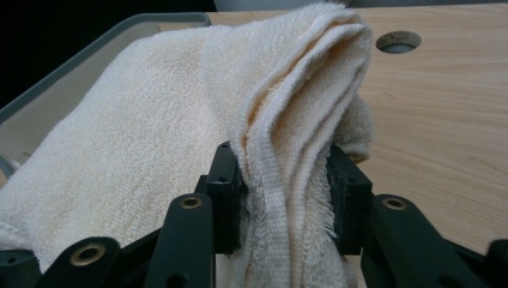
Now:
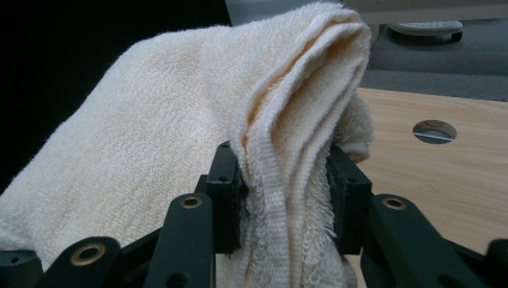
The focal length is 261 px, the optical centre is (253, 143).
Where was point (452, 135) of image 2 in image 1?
[416, 44]
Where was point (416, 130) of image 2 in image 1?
[380, 45]
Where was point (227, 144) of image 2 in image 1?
moved
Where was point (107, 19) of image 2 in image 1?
out of view
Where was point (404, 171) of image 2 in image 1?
[362, 83]
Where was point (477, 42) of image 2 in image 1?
out of view
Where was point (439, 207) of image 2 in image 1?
[394, 113]
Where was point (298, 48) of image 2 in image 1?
moved
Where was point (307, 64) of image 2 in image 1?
moved
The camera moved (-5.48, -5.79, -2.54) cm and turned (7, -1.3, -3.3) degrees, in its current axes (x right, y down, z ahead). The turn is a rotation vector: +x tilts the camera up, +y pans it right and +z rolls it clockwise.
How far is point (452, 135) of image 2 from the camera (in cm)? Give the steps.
Same point in image 1: (416, 44)
Lens distortion: small
With the camera's turn undone = (416, 44) rotated by (-7, 1.3, 3.3) degrees = (423, 87)
Disparity in y = 87 - 135 = -48 px
Pixels from centre = 87 - 143 = -56 px
Depth = (focal length * move down - pixels from centre * move ahead) / disparity = (261 * (-5.79) - (-56) * (-2.54)) / (-48) = (-1511.19 - 142.24) / (-48) = -1653.43 / (-48) = 34.4 cm
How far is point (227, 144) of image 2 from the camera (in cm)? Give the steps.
Same point in image 1: it moved, so can't triangulate
Depth ≈ 9.2 cm
